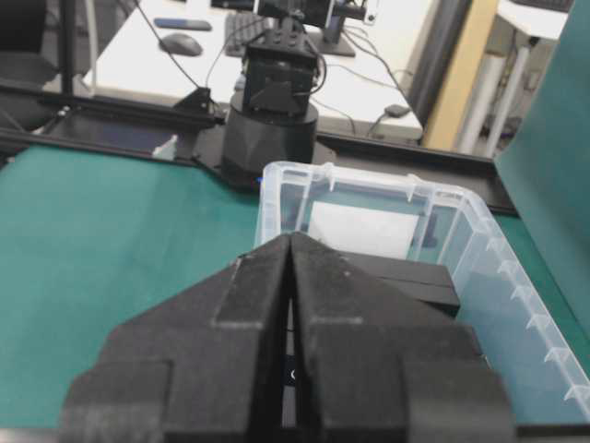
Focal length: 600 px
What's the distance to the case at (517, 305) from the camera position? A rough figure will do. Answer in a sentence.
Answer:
The range from the camera to the case at (517, 305) is 42 centimetres.
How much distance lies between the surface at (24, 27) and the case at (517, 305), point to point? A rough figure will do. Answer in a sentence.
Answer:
The direct distance between the surface at (24, 27) and the case at (517, 305) works out to 219 centimetres.
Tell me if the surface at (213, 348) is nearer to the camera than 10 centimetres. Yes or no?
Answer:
Yes
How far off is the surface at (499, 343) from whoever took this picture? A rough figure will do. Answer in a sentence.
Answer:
The surface at (499, 343) has a depth from the camera of 43 centimetres.
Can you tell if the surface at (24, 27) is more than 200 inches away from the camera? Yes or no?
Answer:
No
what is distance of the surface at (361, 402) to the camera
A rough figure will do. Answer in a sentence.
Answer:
Along the camera's viewing axis, the surface at (361, 402) is 7 centimetres out.
